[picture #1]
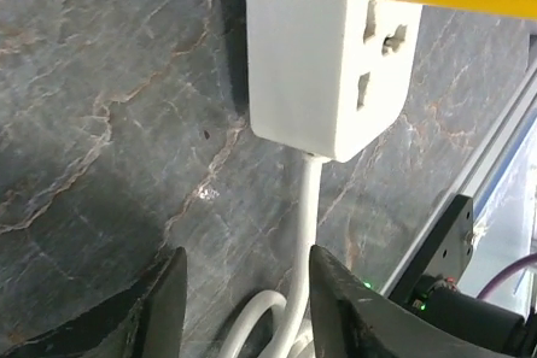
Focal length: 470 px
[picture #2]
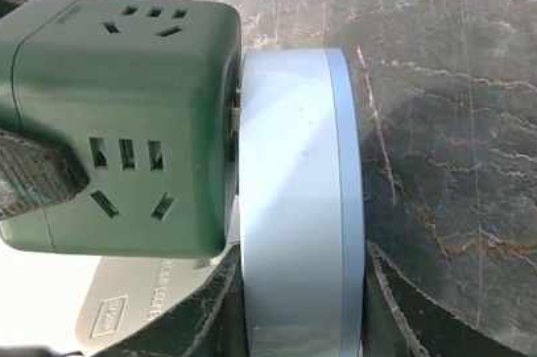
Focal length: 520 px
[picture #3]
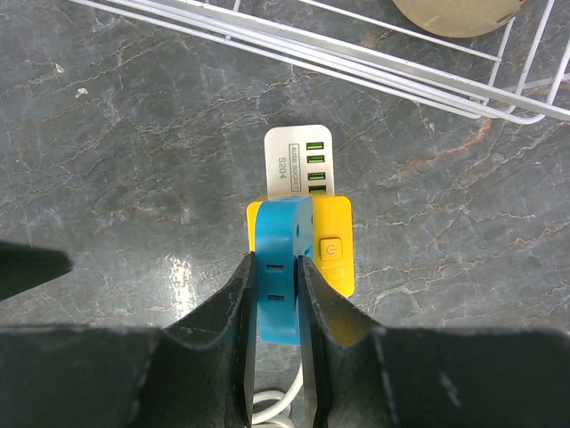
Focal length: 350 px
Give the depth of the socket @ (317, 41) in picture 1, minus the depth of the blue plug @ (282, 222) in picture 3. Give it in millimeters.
-28mm.

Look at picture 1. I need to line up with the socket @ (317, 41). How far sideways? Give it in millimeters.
Right by 18mm.

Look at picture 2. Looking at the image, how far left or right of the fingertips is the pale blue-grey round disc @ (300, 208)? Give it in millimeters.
Left by 2mm.

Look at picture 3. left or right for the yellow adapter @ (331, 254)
Right.

